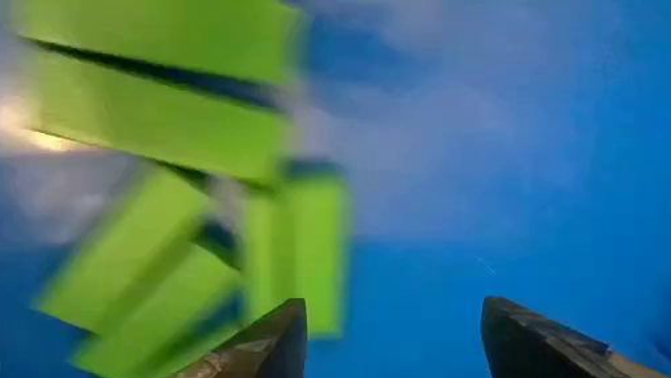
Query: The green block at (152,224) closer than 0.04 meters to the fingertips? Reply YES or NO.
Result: NO.
